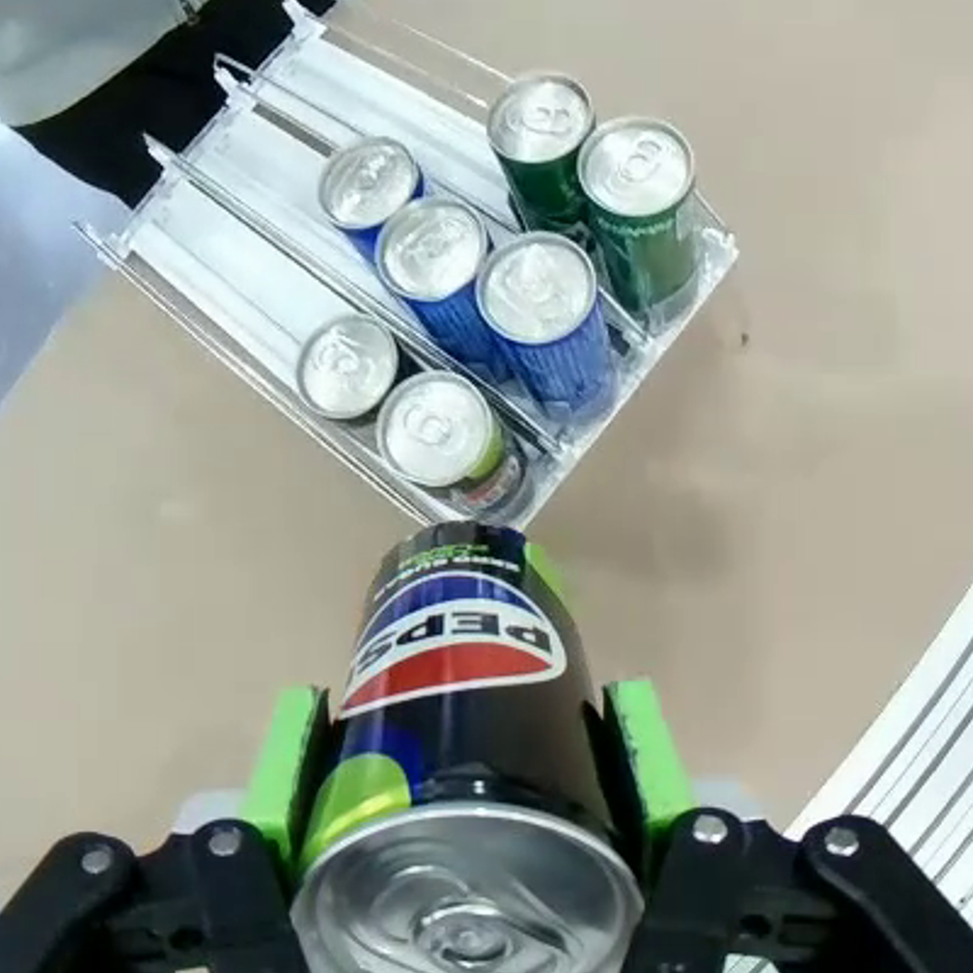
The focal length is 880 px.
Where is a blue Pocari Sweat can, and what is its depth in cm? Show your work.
Position in the image: (373, 178)
Edges: (337, 224), (407, 153)
Apparent size = sqrt((407 - 337)^2 + (224 - 153)^2) = 100 px
Real size ≈ 4.8 cm
Depth = focal length * real size / apparent size = 880 * 4.8 / 100 = 42.2 cm
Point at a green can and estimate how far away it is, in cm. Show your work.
Position in the image: (638, 161)
Edges: (590, 220), (688, 217)
Apparent size = sqrt((688 - 590)^2 + (220 - 217)^2) = 98 px
Real size ≈ 4.4 cm
Depth = focal length * real size / apparent size = 880 * 4.4 / 98 = 39.5 cm
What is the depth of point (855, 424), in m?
0.46
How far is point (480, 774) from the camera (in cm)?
10.5
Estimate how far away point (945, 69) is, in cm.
49.1
